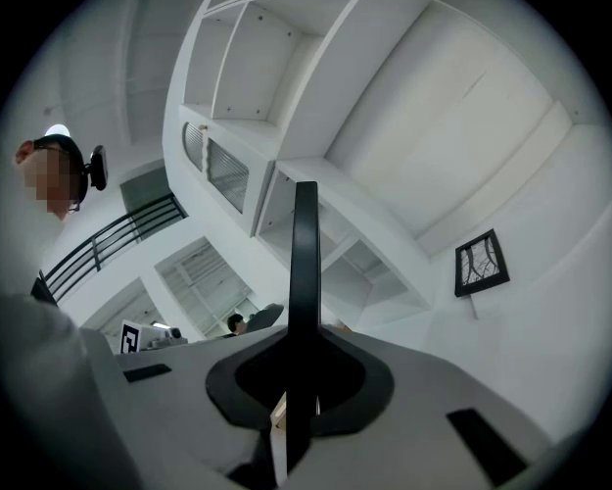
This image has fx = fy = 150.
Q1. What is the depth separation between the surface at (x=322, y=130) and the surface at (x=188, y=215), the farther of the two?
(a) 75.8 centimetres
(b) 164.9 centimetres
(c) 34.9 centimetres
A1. b

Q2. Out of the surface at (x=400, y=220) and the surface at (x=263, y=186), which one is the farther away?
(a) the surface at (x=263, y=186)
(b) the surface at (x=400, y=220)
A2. b

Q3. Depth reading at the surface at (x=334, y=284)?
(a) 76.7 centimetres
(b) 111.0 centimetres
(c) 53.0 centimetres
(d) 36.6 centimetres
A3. c

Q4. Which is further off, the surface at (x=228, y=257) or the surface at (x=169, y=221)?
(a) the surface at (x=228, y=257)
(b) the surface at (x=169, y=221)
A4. b

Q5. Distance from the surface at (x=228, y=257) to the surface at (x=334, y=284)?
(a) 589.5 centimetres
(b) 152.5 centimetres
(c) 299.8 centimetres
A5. b

